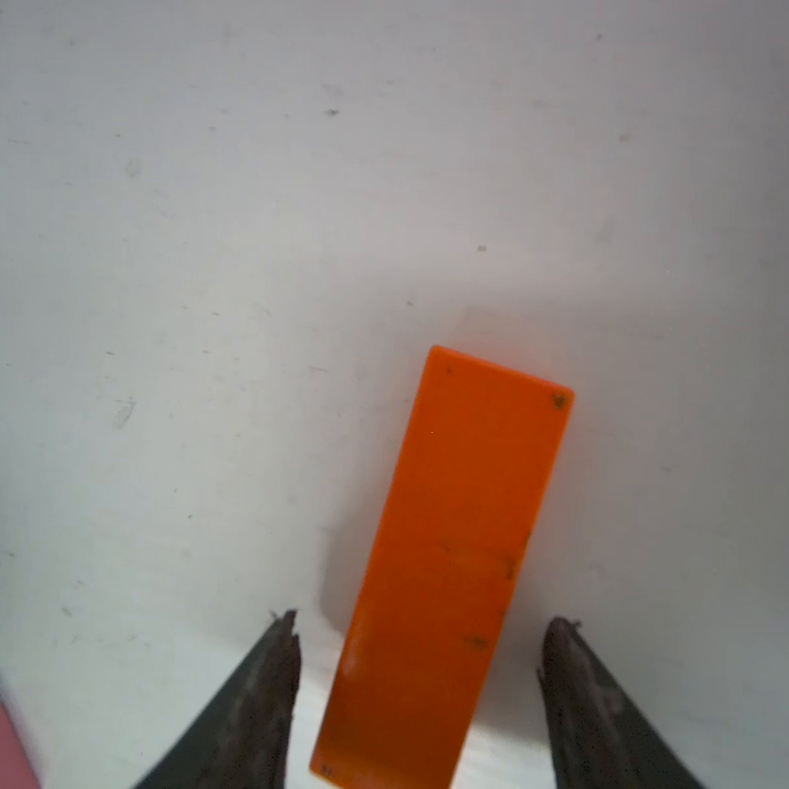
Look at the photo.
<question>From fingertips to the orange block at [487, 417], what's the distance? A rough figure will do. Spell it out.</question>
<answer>Five centimetres</answer>
